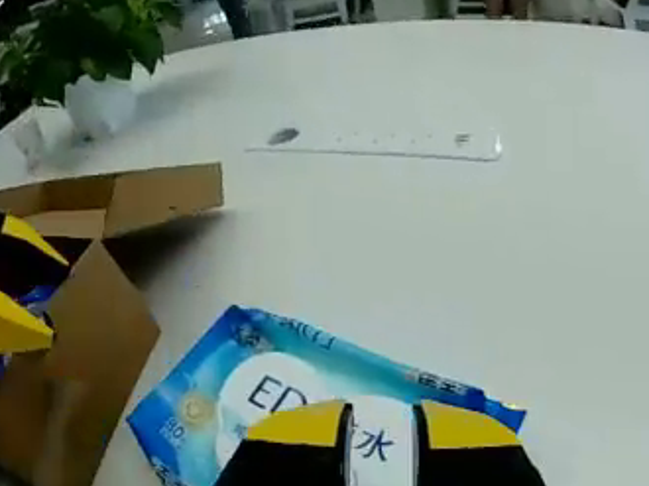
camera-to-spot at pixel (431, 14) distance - 2684 mm.
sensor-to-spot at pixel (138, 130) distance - 668 mm.
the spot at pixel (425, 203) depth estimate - 336 mm.
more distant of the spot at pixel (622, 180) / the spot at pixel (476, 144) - The spot at pixel (476, 144).
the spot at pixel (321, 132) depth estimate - 480 mm.
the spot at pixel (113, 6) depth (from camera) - 556 mm.
